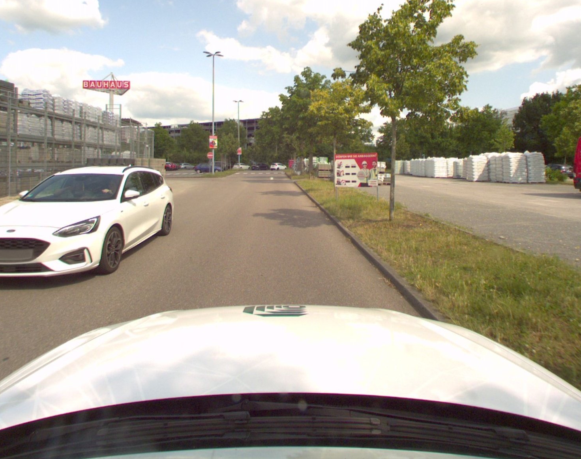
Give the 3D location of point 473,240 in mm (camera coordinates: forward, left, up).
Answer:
(6374, -2891, -142)

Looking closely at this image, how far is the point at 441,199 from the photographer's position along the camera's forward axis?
49.7 ft

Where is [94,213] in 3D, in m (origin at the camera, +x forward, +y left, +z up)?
(5.26, 2.75, 0.22)

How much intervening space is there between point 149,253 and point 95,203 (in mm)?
1312

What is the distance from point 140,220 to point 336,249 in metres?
3.38

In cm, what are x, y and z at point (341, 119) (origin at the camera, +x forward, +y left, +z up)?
(1447, -197, 418)

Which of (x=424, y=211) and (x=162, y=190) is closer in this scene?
(x=162, y=190)

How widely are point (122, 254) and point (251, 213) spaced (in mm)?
5825

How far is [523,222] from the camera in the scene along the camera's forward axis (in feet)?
30.7

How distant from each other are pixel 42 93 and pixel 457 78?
18.0m

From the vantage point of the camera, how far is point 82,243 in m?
5.03

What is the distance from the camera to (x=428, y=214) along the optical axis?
375 inches

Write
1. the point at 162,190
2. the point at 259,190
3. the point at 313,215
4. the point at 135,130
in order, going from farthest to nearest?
the point at 135,130 → the point at 259,190 → the point at 313,215 → the point at 162,190

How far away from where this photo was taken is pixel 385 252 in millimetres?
6113

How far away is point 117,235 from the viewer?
5.54 m

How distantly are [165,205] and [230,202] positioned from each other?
266 inches

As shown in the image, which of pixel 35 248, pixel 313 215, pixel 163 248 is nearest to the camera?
pixel 35 248

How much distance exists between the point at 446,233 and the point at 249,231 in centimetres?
391

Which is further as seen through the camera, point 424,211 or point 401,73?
point 424,211

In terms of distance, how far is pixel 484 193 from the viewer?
63.2ft

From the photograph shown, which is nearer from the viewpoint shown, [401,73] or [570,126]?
[401,73]

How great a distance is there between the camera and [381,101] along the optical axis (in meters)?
6.98

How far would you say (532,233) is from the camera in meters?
7.89
